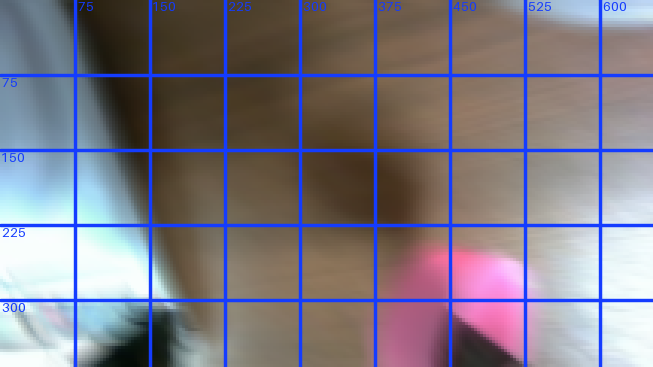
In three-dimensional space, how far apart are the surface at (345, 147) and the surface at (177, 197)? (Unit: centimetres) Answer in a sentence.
The surface at (177, 197) lies at a distance from the surface at (345, 147) of about 8.1 centimetres.
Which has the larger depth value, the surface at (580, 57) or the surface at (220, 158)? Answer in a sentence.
Of the surface at (580, 57) and the surface at (220, 158), the one farther from the camera is the surface at (220, 158).
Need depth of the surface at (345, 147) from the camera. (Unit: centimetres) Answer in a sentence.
In this image, the depth of the surface at (345, 147) is roughly 15.3 centimetres.
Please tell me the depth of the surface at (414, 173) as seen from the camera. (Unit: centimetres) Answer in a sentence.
The range from the camera to the surface at (414, 173) is 14.9 centimetres.
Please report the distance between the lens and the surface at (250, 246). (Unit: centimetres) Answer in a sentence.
Looking through the camera, the surface at (250, 246) is about 17.3 centimetres away.
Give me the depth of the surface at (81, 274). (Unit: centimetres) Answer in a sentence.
The surface at (81, 274) lies at roughly 17.2 centimetres from the camera.
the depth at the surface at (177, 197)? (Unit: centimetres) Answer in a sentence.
Seen from the camera, the surface at (177, 197) lies at a depth of 17.5 centimetres.
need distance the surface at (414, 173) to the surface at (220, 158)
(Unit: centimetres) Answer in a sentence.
The distance separating the surface at (414, 173) and the surface at (220, 158) is roughly 8.0 centimetres.
